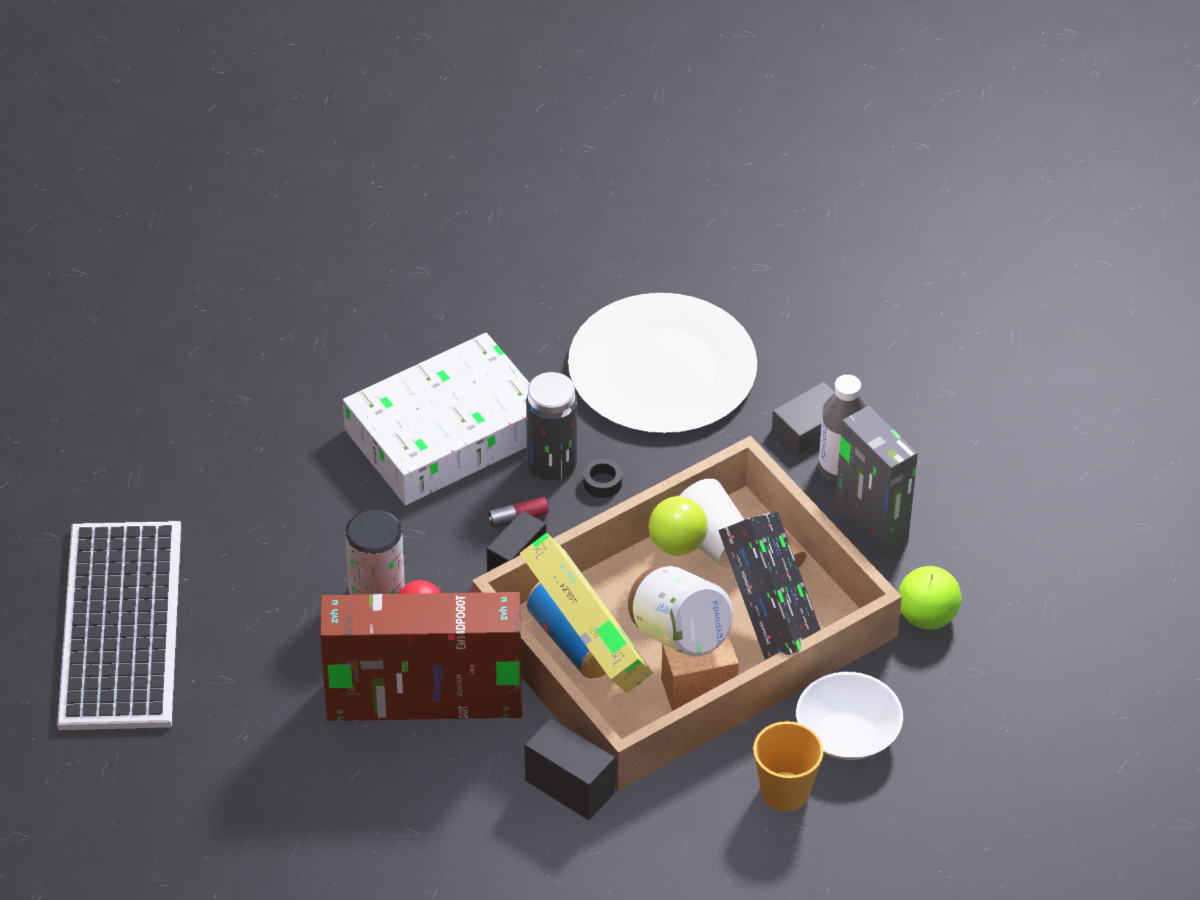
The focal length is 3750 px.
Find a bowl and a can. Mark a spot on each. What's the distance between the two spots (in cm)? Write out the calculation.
Bowl: pixel (851, 714), depth ~ 433.8 cm
Can: pixel (374, 553), depth ~ 434.4 cm
Offset in the image plane ~ 58.2 cm
Depth offset = 434.4 - 433.8 = 0.6 cm
Straight-line distance = sqrt(offset in the image plane**2 + depth offset**2) = sqrt(58.2**2 + 0.6**2) = 58.2 cm
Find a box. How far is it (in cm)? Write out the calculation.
Pixel: (696, 672)
Edge pixels: (661, 679), (735, 654)
Span in the image = sqrt((735 - 661)**2 + (679 - 654)**2) = 78 px
Actual span ~ 9.1 cm
Depth = focal length * actual span / span in the image = 3750 * 9.1 / 78 = 437.5 cm
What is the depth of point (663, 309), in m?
4.75
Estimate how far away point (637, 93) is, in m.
5.02
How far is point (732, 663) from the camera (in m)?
4.30
